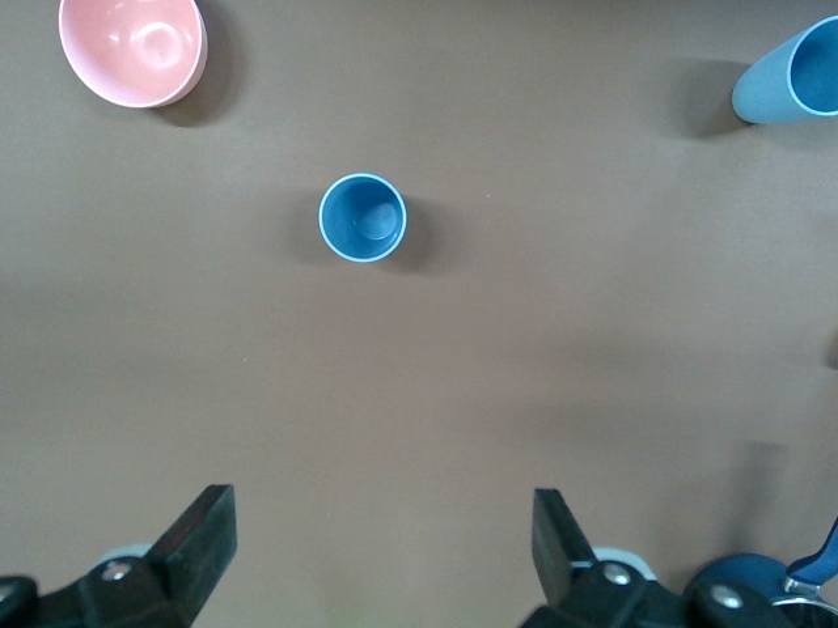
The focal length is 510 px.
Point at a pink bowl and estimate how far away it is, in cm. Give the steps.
Pixel: (130, 47)
Edge pixels: (66, 54), (206, 54)
Size in the image = 206 − 66 = 140 px
Actual size ≈ 13.4 cm
Distance from the camera = focal length × actual size ÷ size in the image = 510 × 13.4 ÷ 140 = 48.8 cm
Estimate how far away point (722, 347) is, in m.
0.58
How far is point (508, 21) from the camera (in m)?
0.52
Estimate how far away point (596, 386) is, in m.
0.59
